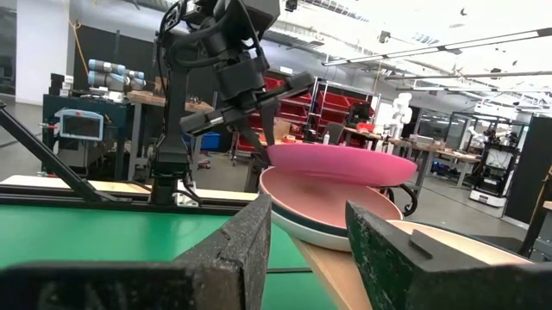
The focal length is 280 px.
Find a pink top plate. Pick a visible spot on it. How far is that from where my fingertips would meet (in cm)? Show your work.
Where the fingertips would meet: at (304, 203), depth ≈ 10.9 cm
Pink top plate: at (341, 164), depth ≈ 29.7 cm
Ahead = object depth - fingertip depth = 29.7 - 10.9 = 18.8 cm
Right of the fingertips ≈ 5.8 cm
Down from the fingertips ≈ -1.0 cm
Distance = √(ahead² + right² + down²) = √(18.8² + 5.8² + (-1.0)²) = 19.7 cm
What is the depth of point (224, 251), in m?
0.063
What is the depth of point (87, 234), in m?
0.488
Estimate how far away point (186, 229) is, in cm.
57.7
